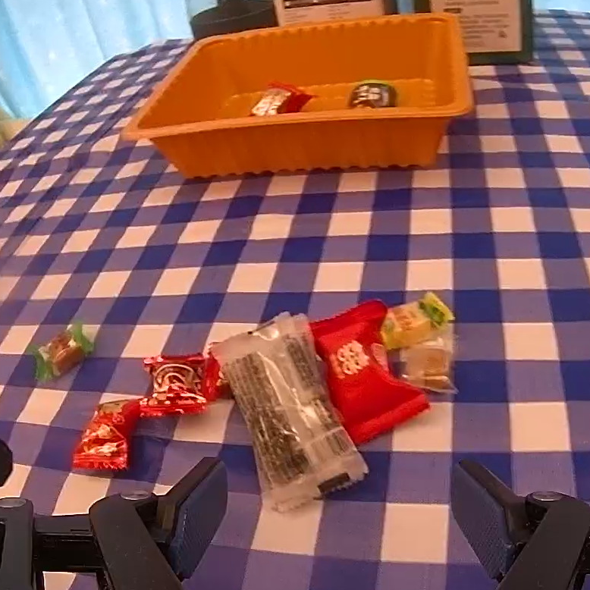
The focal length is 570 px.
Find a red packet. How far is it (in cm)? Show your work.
Position in the image: (364, 375)
Opposite edges: (341, 312), (392, 429)
Size in the image = √((392 - 341)² + (429 - 312)²) = 128 px
Actual size ≈ 6.4 cm
Distance = focal length · actual size / size in the image = 570 · 6.4 / 128 = 28.5 cm
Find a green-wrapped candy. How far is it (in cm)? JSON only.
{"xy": [64, 348], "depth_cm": 32.5}
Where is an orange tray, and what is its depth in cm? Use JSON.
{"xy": [296, 151], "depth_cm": 42.5}
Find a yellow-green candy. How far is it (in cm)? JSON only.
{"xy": [417, 321], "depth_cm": 29.9}
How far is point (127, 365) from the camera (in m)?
0.327
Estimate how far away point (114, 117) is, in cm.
60.5
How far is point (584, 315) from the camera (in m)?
0.300
